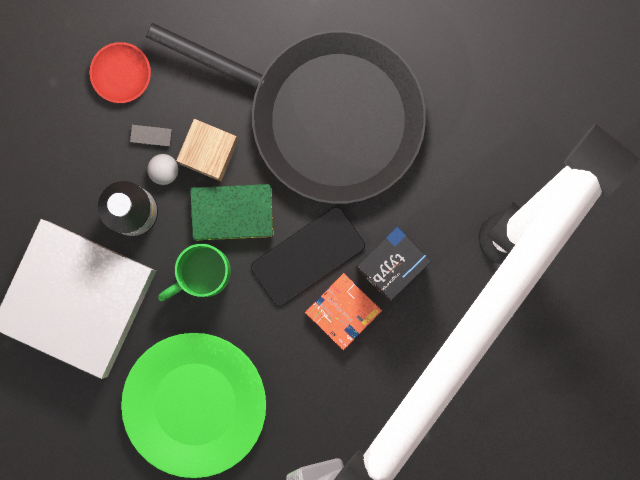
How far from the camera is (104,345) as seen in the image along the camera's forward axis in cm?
233.4

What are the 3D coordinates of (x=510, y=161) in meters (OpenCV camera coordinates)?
(0.267, -0.110, 2.415)

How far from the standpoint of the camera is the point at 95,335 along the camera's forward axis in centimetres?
233.5

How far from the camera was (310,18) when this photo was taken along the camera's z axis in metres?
2.42

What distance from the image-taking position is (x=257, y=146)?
7.778 ft

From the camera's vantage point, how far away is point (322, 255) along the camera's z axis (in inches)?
94.55

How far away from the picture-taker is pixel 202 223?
237.9 centimetres

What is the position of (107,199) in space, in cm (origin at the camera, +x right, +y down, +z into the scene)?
(-28.0, -5.3, 226.8)

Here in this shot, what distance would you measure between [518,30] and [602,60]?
4.93 inches

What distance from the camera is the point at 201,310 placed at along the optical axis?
7.897 ft

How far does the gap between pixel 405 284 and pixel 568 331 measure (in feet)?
0.90

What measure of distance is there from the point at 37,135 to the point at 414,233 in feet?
1.79

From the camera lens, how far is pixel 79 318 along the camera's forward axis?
2.33 meters

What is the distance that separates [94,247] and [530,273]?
69.3cm
